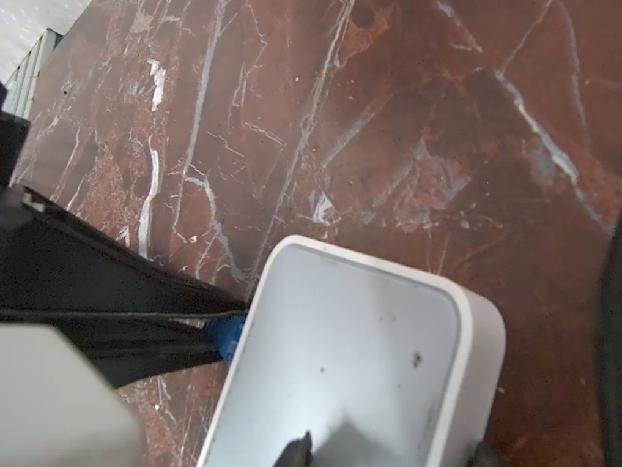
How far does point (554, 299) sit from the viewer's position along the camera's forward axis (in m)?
0.091

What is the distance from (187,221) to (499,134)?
0.154 meters

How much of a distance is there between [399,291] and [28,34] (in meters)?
0.630

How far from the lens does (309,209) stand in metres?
0.158

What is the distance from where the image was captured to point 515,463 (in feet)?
0.290

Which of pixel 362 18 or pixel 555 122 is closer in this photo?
pixel 555 122

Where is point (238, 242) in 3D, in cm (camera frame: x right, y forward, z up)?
(-2.8, 18.2, -0.4)

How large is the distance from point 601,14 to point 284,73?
13.1 centimetres

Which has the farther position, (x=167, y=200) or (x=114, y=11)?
(x=114, y=11)

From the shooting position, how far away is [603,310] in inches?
3.01

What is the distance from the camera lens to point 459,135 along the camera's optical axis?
121 mm

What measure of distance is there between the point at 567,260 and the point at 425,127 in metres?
0.061

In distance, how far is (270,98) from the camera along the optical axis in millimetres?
196

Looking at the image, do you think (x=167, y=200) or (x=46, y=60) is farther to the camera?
(x=46, y=60)

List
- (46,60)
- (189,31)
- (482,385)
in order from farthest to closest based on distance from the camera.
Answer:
(46,60), (189,31), (482,385)

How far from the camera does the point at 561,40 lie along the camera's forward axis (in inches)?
4.16

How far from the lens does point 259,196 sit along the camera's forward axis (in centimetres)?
18.2

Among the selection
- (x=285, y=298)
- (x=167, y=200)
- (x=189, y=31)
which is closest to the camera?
(x=285, y=298)

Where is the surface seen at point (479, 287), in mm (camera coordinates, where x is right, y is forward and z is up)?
(45, 104, -14)

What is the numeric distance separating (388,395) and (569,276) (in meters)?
0.050

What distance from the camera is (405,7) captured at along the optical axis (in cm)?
15.2

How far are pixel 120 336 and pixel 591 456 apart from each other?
13.2 centimetres

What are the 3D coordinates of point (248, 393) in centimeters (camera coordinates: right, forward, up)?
(-1.6, 12.1, -4.2)
